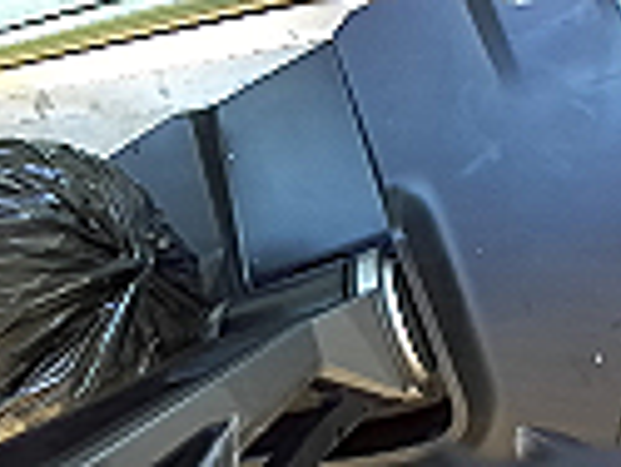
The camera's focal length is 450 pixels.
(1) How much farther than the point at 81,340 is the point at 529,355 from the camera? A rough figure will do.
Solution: approximately 8 centimeters
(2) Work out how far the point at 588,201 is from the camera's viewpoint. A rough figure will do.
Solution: approximately 34 centimeters
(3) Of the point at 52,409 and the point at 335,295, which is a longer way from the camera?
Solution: the point at 335,295
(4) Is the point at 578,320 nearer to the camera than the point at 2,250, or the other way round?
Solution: the point at 2,250
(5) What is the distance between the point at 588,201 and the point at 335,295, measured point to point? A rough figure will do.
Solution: approximately 21 centimeters
